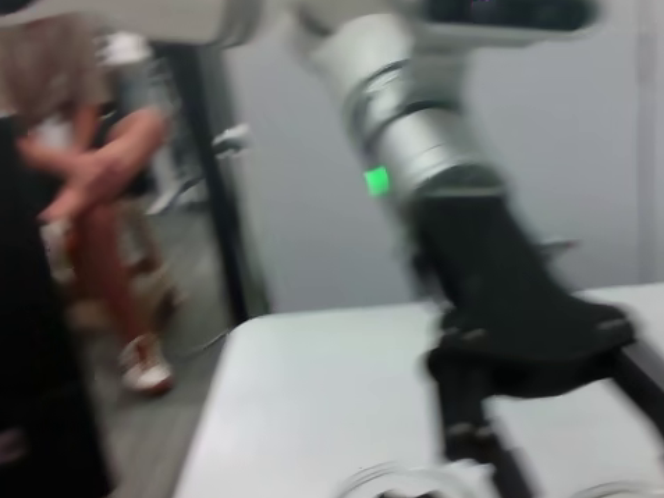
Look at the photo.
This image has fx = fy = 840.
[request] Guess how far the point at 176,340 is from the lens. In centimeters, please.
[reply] approximately 247 cm
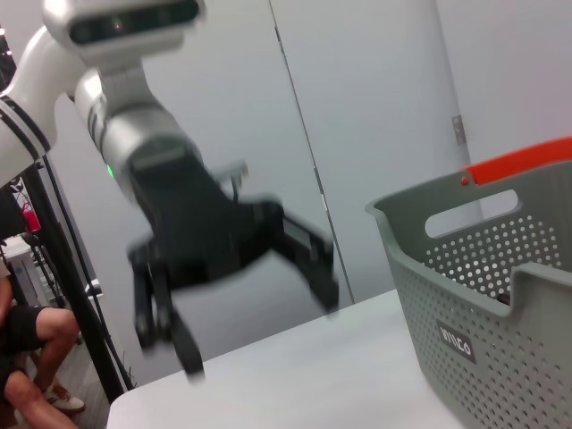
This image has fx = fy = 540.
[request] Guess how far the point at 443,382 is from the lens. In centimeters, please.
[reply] approximately 50 cm
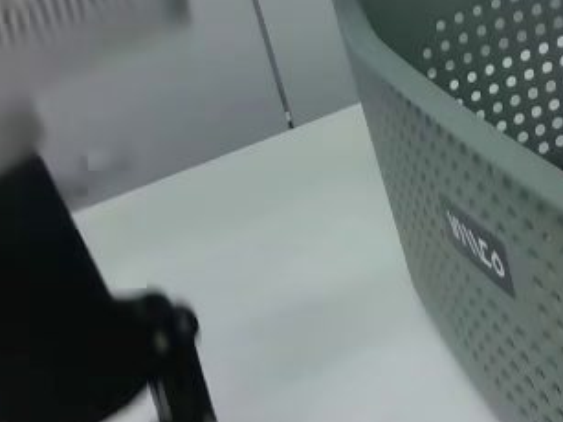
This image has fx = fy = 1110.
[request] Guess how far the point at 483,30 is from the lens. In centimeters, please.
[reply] approximately 54 cm
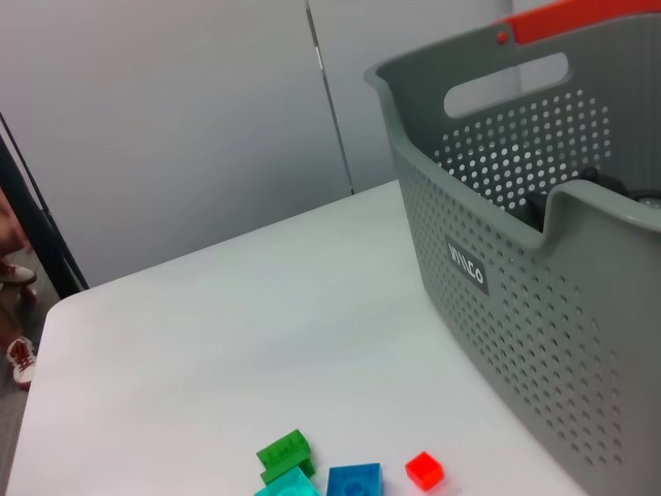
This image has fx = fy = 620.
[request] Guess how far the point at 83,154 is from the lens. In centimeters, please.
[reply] approximately 79 cm
